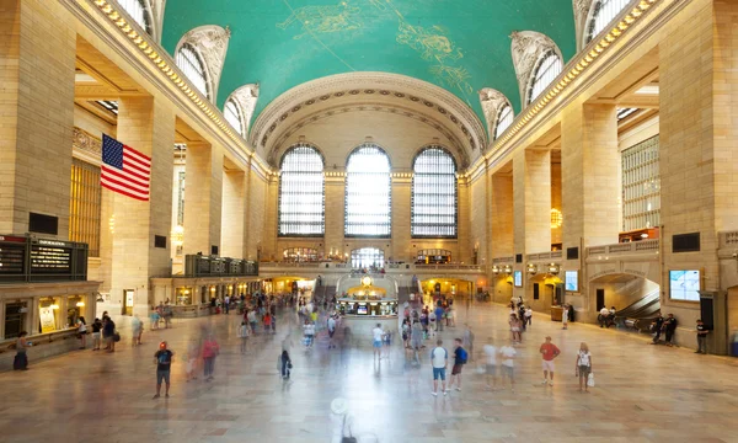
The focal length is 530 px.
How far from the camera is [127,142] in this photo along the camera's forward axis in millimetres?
23766

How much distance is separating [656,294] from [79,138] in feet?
101

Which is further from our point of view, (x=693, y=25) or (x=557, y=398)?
(x=693, y=25)

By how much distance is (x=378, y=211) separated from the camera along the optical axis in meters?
50.9

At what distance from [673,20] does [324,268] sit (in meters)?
29.1

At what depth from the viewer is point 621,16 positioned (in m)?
19.5

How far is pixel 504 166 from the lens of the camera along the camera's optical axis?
37.9m

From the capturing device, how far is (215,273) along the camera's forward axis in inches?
1134

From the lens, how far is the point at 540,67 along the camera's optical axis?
30.3 metres

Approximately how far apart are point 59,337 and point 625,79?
2206 cm

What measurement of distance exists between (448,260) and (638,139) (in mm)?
21534

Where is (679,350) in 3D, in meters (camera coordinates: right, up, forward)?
(9.24, -3.82, 15.65)

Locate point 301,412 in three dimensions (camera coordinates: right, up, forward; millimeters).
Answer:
(-1062, -3029, 8328)

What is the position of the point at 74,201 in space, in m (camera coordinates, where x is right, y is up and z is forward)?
(-17.28, 1.19, 30.84)

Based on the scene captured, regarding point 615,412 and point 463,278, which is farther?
point 463,278

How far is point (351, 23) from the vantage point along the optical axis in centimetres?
3275

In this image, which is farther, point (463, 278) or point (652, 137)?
point (463, 278)

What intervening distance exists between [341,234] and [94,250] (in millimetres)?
22489

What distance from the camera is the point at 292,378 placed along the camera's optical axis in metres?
10.9

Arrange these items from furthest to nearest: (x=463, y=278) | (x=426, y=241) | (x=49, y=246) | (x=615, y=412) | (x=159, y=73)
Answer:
(x=426, y=241), (x=463, y=278), (x=159, y=73), (x=49, y=246), (x=615, y=412)

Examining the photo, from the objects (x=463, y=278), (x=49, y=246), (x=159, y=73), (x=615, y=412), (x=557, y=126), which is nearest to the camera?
(x=615, y=412)

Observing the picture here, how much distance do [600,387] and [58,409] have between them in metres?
9.78

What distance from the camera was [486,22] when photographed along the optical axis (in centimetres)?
2947
